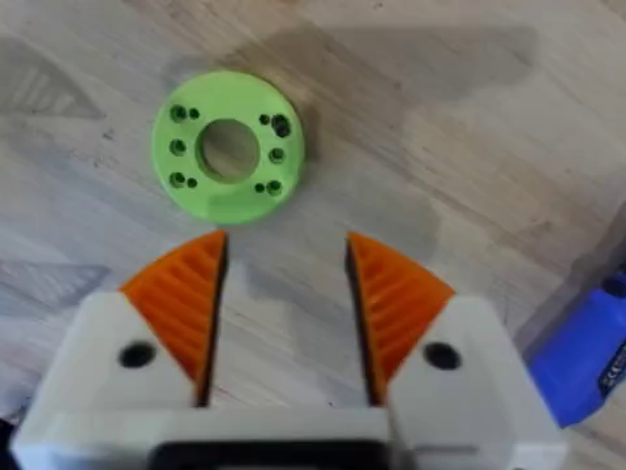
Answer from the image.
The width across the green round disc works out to 8.6 cm.
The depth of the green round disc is 26.4 cm.
